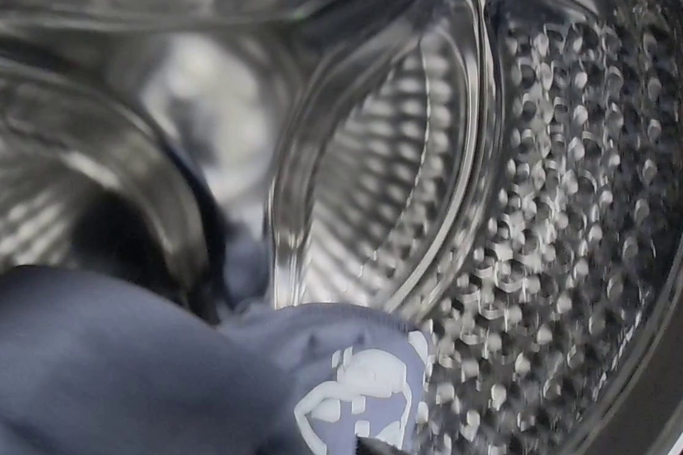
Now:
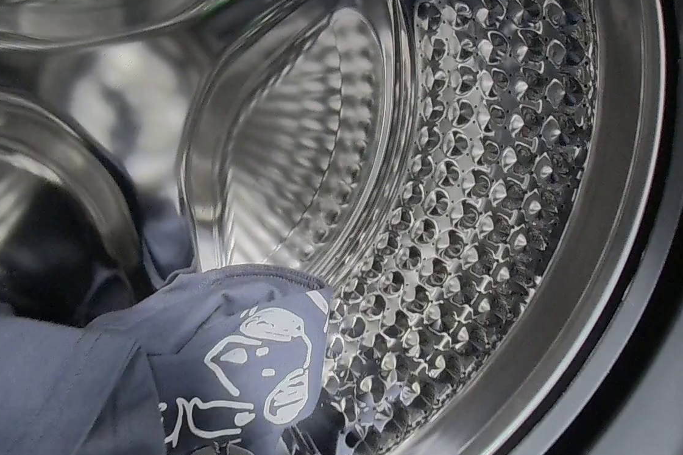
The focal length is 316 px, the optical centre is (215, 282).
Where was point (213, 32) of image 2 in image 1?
[301, 40]
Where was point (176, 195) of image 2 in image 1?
[260, 215]
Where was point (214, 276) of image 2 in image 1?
[293, 311]
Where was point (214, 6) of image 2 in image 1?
[306, 10]
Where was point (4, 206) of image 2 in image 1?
[49, 215]
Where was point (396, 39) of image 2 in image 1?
[481, 65]
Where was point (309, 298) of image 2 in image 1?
[408, 343]
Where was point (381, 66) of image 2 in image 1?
[465, 92]
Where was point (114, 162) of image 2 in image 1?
[192, 171]
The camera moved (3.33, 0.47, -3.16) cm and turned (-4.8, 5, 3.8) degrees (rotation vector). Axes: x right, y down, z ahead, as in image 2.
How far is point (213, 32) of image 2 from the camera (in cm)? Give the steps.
Same point in image 1: (301, 40)
Lens distortion: too large to triangulate
Depth by eye ≈ 17.6 cm
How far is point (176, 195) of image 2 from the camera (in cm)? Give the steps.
Same point in image 1: (260, 215)
Lens distortion: small
With the camera's turn undone = (260, 215) rotated by (4.8, -5, -3.8) degrees = (227, 185)
Disparity in x = 227 - 176 = 51 px
Pixels from centre = 227 - 215 = 12 px
Depth = (focal length · move right - pixels from centre · move ahead) / disparity = (316 · 3.33 - 12 · (-3.16)) / 51 = (1052.28 - (-37.92)) / 51 = 1090.2 / 51 = 21.4 cm
